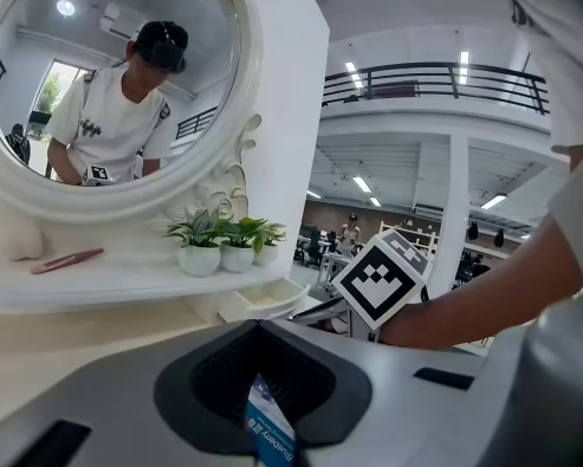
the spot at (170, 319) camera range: 0.2 m
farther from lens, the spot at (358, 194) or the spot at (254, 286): the spot at (358, 194)
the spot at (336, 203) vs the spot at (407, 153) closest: the spot at (407, 153)
